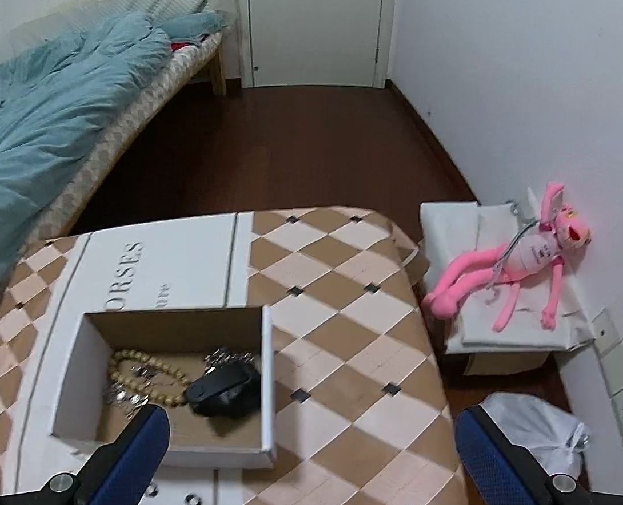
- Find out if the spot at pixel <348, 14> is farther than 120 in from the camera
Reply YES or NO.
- NO.
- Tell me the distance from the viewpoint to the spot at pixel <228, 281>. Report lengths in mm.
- Maybe 392 mm.
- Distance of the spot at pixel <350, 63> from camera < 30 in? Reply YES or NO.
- NO.
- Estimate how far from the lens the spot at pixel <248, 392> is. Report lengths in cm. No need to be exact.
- I'd say 27 cm.
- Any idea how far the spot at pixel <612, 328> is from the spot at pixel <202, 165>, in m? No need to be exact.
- I get 1.51 m.
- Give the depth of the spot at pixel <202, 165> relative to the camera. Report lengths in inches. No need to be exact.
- It's roughly 56 in from the lens.
